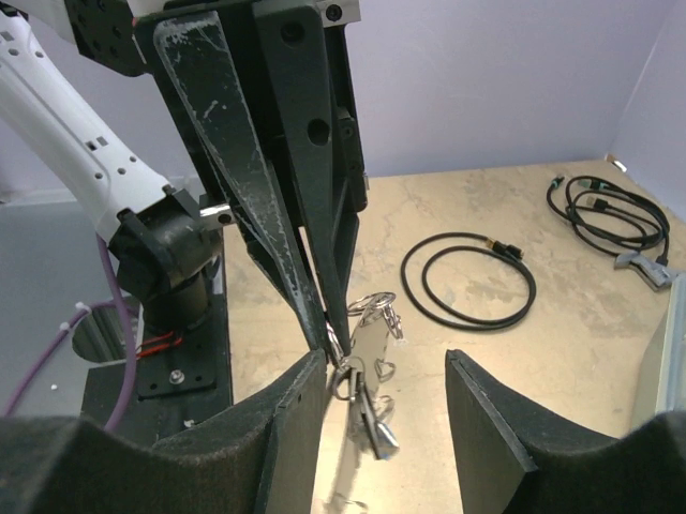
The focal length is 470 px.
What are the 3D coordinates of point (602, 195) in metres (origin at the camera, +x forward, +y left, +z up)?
(0.748, -0.442, 0.105)

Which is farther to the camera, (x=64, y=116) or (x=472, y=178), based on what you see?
(x=472, y=178)

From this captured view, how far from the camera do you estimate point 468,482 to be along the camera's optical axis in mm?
101

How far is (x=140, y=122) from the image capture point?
2.208 feet

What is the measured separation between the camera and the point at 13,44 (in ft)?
1.314

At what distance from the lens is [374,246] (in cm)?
63.1

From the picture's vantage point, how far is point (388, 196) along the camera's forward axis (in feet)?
2.377

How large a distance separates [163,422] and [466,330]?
32.0 centimetres

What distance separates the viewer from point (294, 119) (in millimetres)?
163

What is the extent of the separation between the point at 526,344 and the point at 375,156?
41.0 centimetres

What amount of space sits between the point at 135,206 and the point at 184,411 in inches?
7.47

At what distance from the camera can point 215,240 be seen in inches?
18.06

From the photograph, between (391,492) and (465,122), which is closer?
(391,492)

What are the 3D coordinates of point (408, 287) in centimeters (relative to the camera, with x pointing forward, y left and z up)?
(56.8, -8.2, -3.8)

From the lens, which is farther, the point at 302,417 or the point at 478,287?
the point at 478,287

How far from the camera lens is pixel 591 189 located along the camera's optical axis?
2.483 ft

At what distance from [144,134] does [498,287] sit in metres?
0.531

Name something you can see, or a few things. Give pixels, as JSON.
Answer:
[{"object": "dark tagged key", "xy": [383, 431]}, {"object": "keyring", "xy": [366, 341]}]
